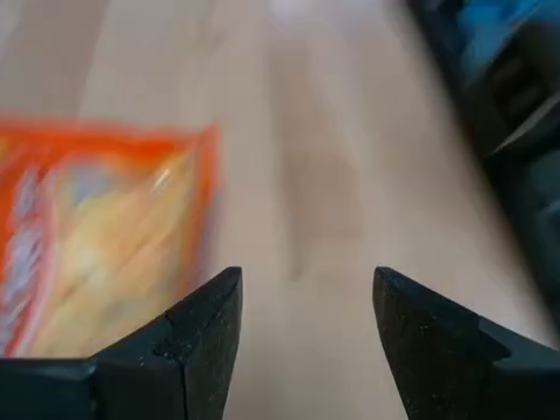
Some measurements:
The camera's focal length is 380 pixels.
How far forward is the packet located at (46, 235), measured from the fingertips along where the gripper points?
0.046 m
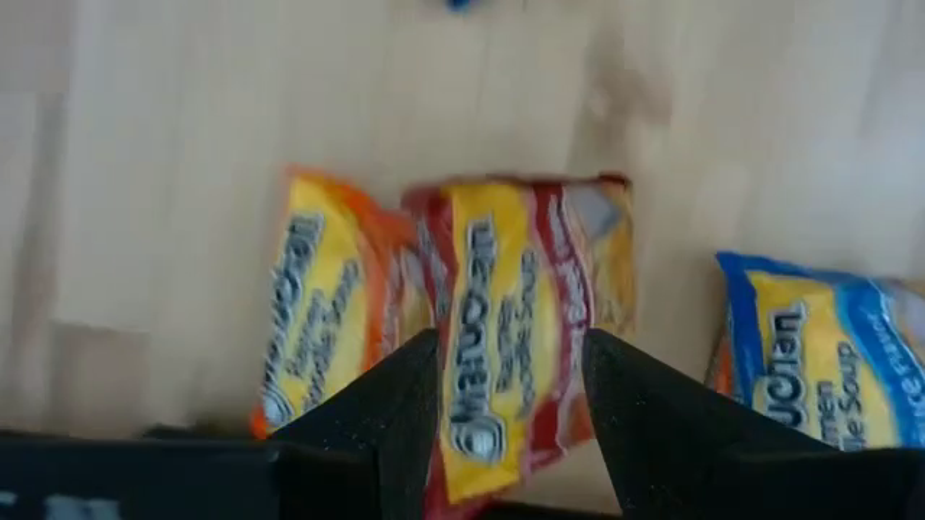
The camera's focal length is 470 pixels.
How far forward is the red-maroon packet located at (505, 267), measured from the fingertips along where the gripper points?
0.075 m
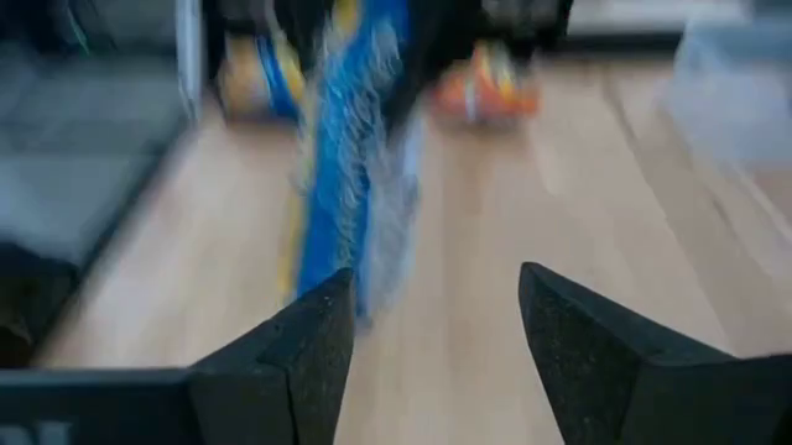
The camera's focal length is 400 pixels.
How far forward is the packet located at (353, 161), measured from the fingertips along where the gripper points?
0.048 m
